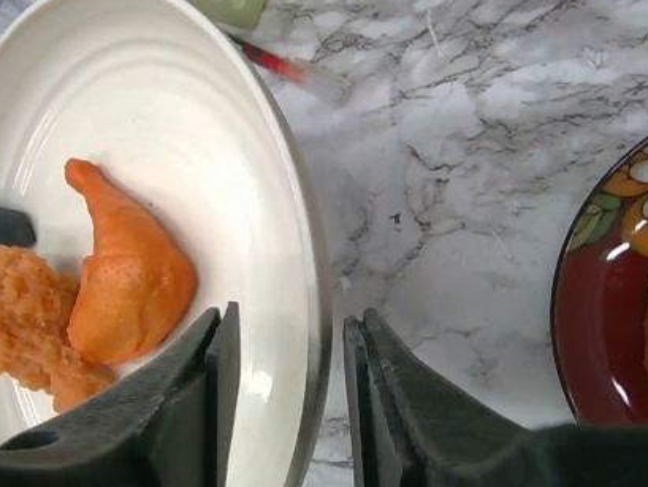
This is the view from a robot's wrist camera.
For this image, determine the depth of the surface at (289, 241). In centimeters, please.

around 16.9 centimeters

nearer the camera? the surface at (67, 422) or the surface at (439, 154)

the surface at (67, 422)

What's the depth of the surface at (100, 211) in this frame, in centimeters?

around 19.5 centimeters

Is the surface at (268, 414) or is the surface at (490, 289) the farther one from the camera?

the surface at (490, 289)

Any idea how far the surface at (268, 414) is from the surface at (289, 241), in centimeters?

around 4.6 centimeters

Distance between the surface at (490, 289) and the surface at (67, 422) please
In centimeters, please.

around 22.6 centimeters

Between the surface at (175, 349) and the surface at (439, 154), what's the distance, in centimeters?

around 21.1 centimeters

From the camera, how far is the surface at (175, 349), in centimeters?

around 11.5 centimeters

